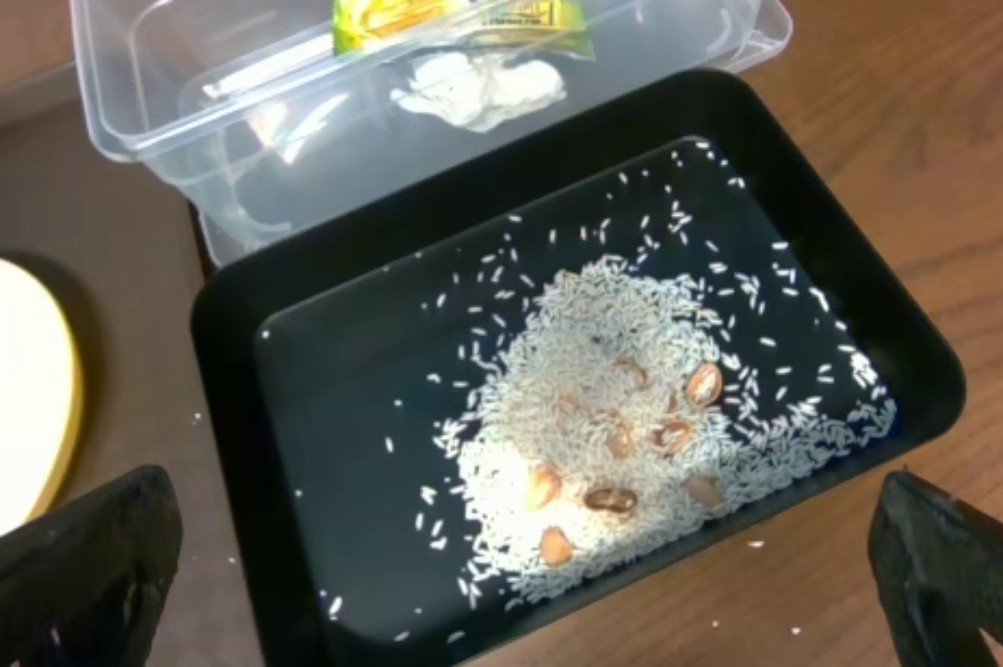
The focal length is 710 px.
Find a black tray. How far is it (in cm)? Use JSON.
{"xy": [321, 341], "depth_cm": 32.7}
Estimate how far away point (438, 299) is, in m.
0.328
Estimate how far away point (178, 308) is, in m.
0.345
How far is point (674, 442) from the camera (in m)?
0.286
